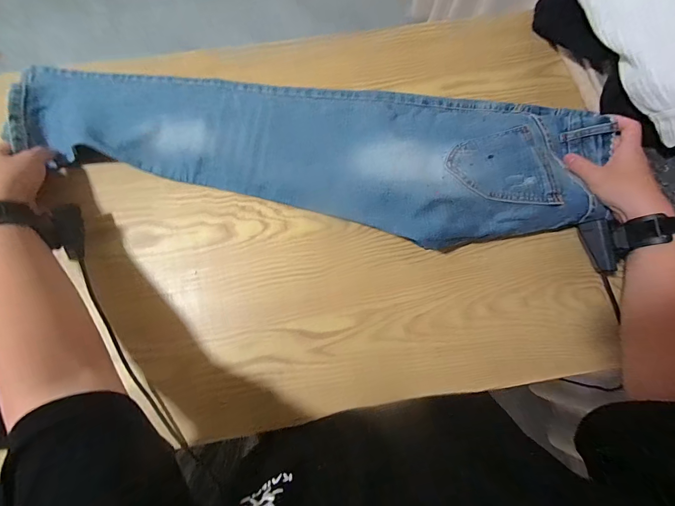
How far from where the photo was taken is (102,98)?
1.481 feet

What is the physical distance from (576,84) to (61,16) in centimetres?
197.2

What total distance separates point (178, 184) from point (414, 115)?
37.6 cm

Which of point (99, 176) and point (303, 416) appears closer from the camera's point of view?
point (303, 416)

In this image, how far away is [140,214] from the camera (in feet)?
1.433

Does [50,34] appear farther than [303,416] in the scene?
Yes

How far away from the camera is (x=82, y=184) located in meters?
0.434

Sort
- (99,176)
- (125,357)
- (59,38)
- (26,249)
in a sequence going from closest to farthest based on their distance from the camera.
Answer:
(26,249), (125,357), (99,176), (59,38)

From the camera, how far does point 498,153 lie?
411 mm

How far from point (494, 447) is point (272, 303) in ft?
1.128

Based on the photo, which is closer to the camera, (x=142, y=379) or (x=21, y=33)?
(x=142, y=379)

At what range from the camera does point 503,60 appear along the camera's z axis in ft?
1.698

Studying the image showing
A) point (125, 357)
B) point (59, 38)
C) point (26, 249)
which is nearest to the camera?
point (26, 249)

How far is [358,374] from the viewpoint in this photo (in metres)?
0.408

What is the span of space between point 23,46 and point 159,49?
0.533 meters

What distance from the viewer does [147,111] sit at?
45.2 cm

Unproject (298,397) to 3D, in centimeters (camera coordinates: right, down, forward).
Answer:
(-5.2, 19.3, 39.9)

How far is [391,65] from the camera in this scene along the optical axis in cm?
53.4

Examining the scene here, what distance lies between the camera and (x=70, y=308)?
323mm

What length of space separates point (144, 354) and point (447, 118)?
558 millimetres

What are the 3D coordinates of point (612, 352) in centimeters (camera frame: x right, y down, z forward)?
(35.9, 13.0, 38.7)

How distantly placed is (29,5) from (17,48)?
0.244m

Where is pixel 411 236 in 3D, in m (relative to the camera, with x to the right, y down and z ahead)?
(0.097, -0.021, 0.389)
